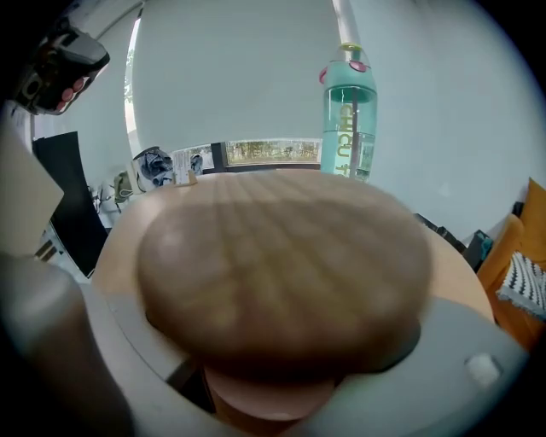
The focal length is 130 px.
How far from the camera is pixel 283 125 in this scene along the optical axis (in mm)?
708

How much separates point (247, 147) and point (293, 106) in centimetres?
46.7

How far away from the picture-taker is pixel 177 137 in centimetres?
73.4

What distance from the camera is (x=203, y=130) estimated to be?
2.355ft

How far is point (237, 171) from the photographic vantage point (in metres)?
0.956

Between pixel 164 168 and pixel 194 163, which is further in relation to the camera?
pixel 194 163

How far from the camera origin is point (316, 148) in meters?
0.975

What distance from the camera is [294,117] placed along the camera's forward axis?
0.676 metres

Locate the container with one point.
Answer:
(281,273)

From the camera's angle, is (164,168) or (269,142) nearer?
(164,168)

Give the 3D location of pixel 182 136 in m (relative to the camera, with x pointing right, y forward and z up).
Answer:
(-0.673, 0.731, 0.579)

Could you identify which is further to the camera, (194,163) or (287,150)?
(287,150)

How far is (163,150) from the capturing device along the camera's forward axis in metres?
0.775

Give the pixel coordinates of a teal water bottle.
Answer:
(349, 120)

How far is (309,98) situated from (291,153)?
0.441 meters

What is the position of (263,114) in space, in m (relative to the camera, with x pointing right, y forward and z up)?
(-0.076, 0.678, 0.625)

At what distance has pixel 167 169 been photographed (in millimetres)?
636

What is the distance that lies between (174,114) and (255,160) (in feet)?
2.386

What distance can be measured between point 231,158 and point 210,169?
19.7cm
